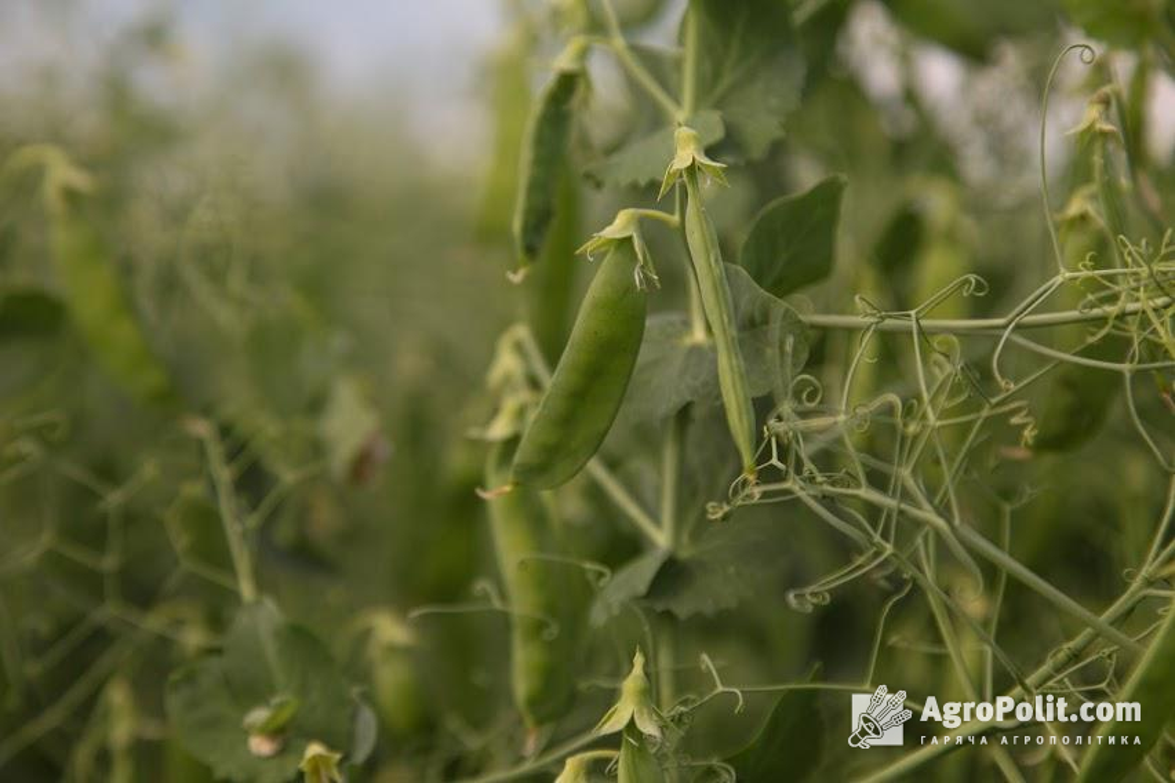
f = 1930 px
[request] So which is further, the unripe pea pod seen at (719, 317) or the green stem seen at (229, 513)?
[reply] That's the green stem.
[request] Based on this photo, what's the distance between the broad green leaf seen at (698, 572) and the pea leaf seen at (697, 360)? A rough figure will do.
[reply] About 50 mm apart.
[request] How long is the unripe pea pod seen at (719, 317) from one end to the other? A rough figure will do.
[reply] Best guess, 62 mm.
